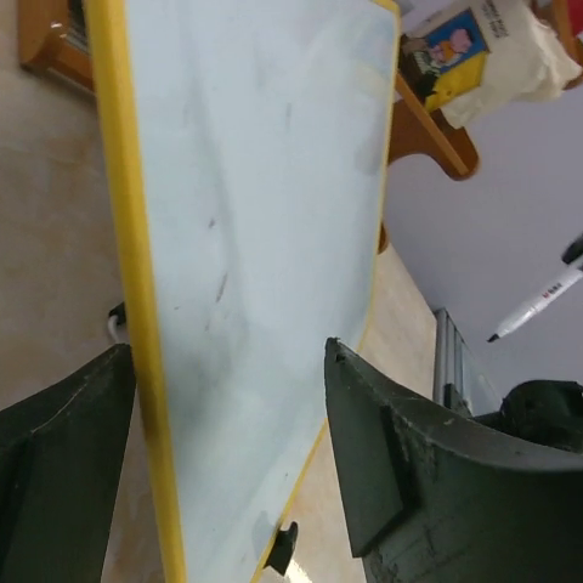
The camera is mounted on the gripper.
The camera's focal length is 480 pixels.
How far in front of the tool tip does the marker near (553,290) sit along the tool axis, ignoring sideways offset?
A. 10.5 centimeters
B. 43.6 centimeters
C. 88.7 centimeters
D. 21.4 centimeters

A. 10.5 centimeters

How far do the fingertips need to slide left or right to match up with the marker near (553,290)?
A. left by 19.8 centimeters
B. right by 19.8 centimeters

B. right by 19.8 centimeters

